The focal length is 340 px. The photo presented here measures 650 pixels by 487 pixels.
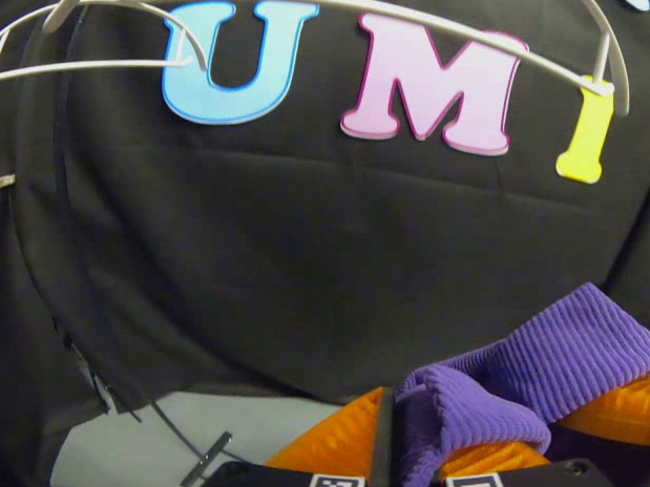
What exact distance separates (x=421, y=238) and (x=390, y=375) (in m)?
0.535

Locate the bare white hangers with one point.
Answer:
(362, 5)

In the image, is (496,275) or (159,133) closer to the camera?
(159,133)

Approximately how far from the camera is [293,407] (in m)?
1.064

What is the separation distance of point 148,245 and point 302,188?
1.371 ft

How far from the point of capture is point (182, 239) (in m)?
0.728

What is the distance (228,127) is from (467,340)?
0.859 meters

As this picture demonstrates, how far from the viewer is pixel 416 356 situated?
90.1 centimetres

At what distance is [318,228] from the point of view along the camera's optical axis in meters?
0.709

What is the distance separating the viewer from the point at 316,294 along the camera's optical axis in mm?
794

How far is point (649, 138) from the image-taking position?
492mm

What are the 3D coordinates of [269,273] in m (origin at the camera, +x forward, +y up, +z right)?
(0.765, -0.077, -0.130)

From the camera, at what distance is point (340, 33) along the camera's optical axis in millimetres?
512

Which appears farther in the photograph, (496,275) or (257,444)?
(257,444)

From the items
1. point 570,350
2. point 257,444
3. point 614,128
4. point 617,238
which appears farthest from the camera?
point 257,444

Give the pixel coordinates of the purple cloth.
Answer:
(551, 363)

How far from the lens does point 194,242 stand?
28.77 inches

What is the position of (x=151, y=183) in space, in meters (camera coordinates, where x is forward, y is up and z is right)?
(0.665, 0.142, -0.391)

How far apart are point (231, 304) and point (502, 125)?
0.779 meters
